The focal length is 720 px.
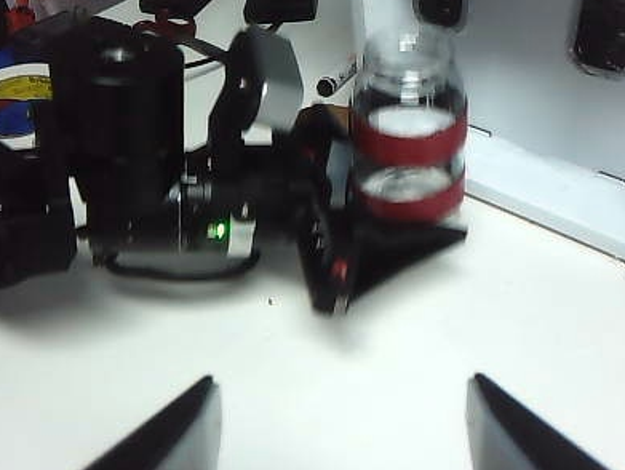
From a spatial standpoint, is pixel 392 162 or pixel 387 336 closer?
pixel 392 162

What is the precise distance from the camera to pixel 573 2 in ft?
1.237

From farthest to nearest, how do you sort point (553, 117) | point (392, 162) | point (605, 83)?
point (553, 117), point (605, 83), point (392, 162)

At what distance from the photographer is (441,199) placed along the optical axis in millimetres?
387

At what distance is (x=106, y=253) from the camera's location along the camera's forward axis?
389 mm

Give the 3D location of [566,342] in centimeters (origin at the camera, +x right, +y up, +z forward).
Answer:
(14.5, -6.1, 41.5)

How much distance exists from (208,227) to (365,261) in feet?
0.274

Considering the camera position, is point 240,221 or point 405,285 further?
point 405,285

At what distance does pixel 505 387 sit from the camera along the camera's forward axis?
1.311 feet

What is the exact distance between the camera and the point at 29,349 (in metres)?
0.462

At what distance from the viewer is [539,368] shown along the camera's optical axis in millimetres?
405

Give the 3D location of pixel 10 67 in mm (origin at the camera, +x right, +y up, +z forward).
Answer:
(-259, 144, 629)

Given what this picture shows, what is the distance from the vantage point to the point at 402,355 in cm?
42.3

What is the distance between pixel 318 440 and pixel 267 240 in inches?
4.30

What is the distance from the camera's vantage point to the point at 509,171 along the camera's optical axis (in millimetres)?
498

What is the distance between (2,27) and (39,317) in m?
2.099

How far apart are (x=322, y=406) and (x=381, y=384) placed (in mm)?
35

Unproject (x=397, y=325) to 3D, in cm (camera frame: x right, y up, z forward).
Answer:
(5.1, -5.4, 43.9)

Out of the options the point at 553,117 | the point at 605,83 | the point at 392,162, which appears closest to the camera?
the point at 392,162

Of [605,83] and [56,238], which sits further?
[605,83]

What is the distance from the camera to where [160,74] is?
333 mm

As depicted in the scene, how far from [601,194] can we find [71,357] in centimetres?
35.0

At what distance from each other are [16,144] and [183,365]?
0.809 ft
